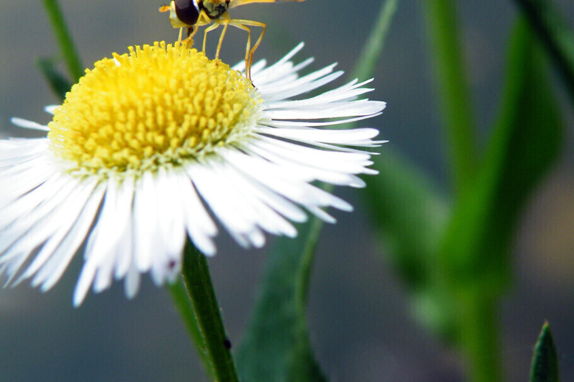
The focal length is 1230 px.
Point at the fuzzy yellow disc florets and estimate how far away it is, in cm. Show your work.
Pixel: (150, 109)
Edge pixels: (49, 132), (254, 89)
Size in the image = sqrt((254 - 49)^2 + (132 - 89)^2) = 209 px
Real size: about 1.0 cm
Depth = focal length * real size / size in the image = 1230 * 1.0 / 209 = 5.9 cm
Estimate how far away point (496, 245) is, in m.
0.102
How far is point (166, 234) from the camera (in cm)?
5.2
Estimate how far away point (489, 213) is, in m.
0.098
